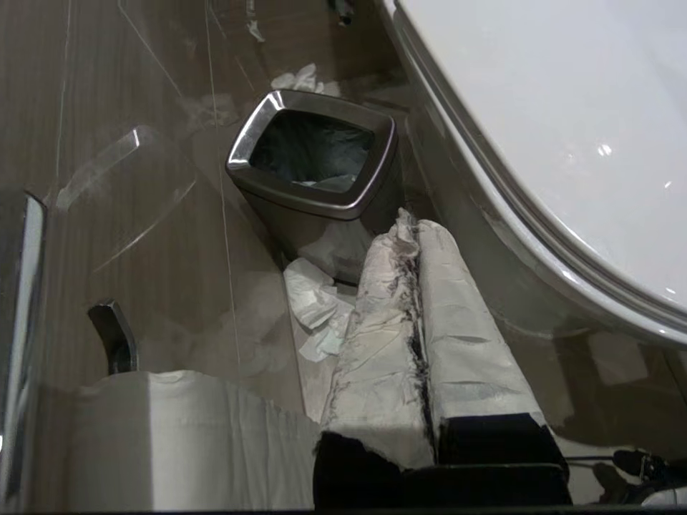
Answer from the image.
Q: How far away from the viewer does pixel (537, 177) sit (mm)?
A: 368
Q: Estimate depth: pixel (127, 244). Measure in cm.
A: 36.4
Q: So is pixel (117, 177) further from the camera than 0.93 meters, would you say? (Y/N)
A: N
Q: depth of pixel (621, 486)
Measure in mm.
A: 652
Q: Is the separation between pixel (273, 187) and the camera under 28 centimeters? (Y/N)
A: N
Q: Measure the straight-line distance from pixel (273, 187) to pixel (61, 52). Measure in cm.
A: 33.5
